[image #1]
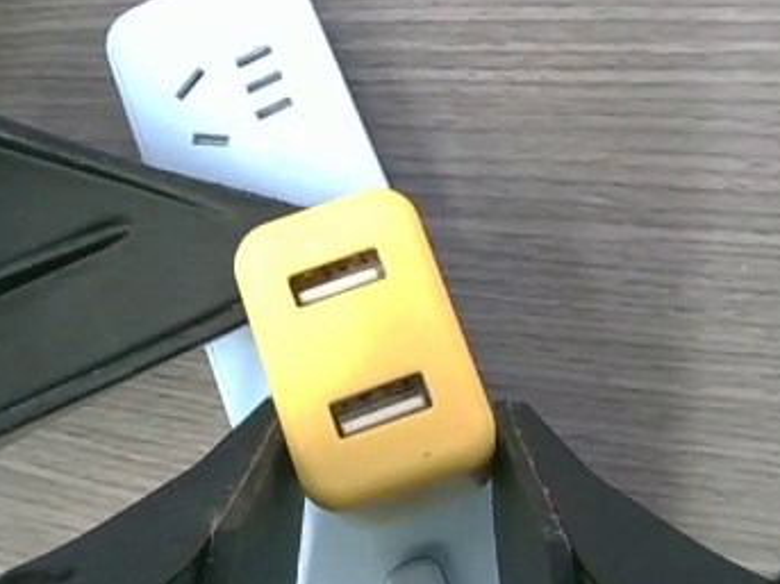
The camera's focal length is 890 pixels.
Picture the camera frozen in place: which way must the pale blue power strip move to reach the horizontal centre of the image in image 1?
right
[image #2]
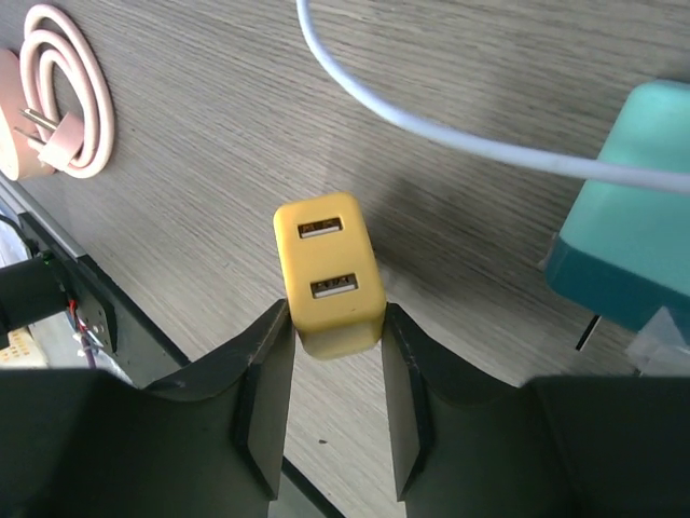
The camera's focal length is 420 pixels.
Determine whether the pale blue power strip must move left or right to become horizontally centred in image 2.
left
